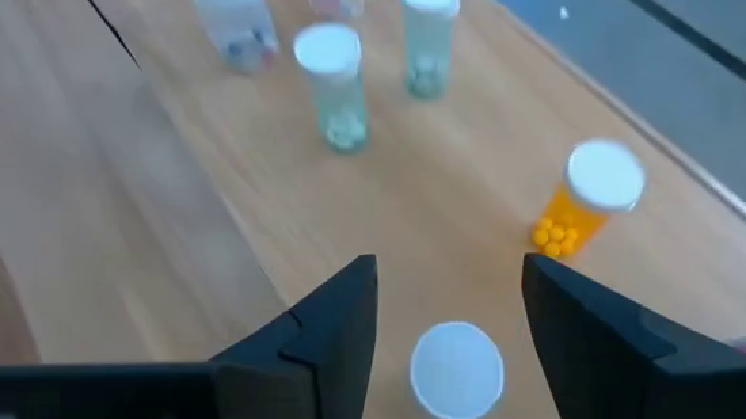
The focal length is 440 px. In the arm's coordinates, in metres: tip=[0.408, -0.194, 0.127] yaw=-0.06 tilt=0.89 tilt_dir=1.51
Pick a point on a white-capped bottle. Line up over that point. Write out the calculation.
White-capped bottle: pixel (457, 368)
Spot straight below the gripper: (441, 344)
Gap right in the picture ≈ 0.001 m
Gap up in the picture ≈ -0.019 m
Picture right, in the arm's axes = (cos(yaw), sin(yaw)) = (cos(-0.06), sin(-0.06)) = (0.998, -0.060)
Picture up, in the arm's axes = (-sin(yaw), cos(yaw)) = (0.060, 0.998)
Move = gap right × picture right + gap up × picture up = 0.001 × (0.998, -0.060) + (-0.019) × (0.060, 0.998) = (0.000, -0.019) m
Target = tip + move = (0.408, -0.194) + (0.000, -0.019) = (0.408, -0.213) m
Length of the move = √(0.000² + (-0.019)²) = 0.019 m
Lined up before the move (within 0.02 m)? 0.019 < 0.02, so yes
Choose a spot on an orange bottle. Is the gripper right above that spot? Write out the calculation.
Orange bottle: pixel (585, 202)
Spot straight below the gripper: (441, 344)
Gap right in the picture ≈ 0.047 m
Gap up in the picture ≈ 0.034 m
Picture right, in the arm's axes = (cos(yaw), sin(yaw)) = (cos(-0.06), sin(-0.06)) = (0.998, -0.060)
Picture up, in the arm's axes = (-sin(yaw), cos(yaw)) = (0.060, 0.998)
Move = gap right × picture right + gap up × picture up = 0.047 × (0.998, -0.060) + 0.034 × (0.060, 0.998) = (0.049, 0.031) m
Target = tip + move = (0.408, -0.194) + (0.049, 0.031) = (0.457, -0.163) m
Length of the move = √(0.049² + 0.031²) = 0.058 m
Lined up (within 0.02 m)? 0.058 ≥ 0.02, so no
